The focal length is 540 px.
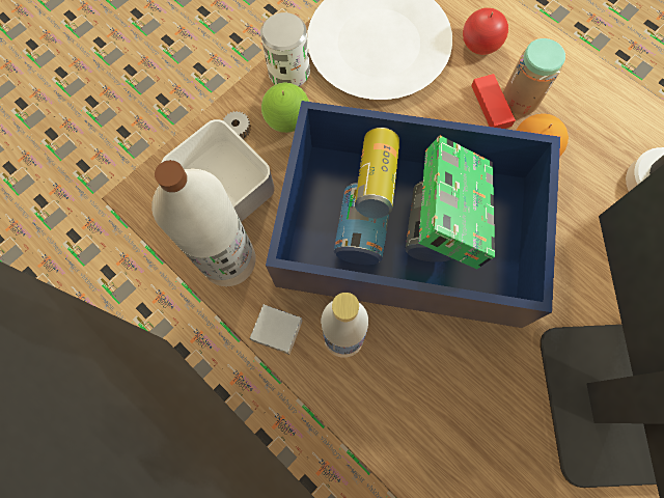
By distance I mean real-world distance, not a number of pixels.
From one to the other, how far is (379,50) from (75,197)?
124.9 centimetres

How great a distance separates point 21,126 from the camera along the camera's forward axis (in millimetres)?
1854

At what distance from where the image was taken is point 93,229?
1731 mm

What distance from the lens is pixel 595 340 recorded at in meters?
0.79

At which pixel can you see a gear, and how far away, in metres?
[239, 121], 0.908 metres

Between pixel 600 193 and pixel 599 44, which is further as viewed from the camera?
pixel 599 44

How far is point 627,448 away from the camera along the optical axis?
0.75 m

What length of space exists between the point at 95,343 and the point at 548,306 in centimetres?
70.5

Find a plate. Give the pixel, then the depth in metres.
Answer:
(380, 45), 0.965 metres

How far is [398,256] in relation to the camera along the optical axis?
2.767 ft

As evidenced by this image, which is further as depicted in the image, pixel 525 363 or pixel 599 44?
pixel 599 44

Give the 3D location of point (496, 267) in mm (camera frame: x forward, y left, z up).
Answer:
(836, -256, -28)

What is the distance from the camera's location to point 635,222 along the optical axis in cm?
67.7

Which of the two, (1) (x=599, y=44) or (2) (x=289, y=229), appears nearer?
(2) (x=289, y=229)

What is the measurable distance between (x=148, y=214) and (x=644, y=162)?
0.80m

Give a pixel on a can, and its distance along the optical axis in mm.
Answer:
[378,173], 745 mm

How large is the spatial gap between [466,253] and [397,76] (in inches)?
15.78

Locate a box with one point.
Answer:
[458,203]

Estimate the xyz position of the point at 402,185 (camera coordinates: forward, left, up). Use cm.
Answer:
(88.1, -11.5, 10.5)

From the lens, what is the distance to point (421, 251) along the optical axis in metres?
0.80

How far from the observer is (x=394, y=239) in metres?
0.85
